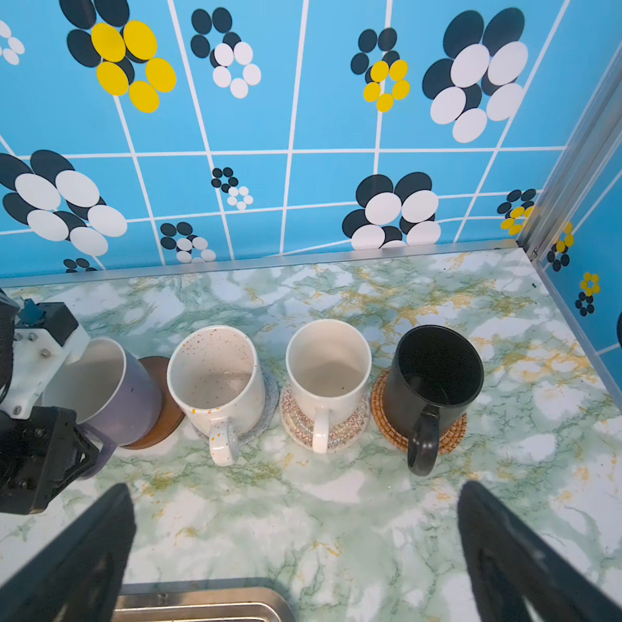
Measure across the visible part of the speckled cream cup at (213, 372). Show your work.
Real size ≈ 11.4 cm
Edges: (189, 334), (250, 428)
Apparent size = √((250 - 189)² + (428 - 334)²) = 112 px
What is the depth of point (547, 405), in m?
0.408
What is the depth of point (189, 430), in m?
0.413
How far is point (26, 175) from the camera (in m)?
0.483
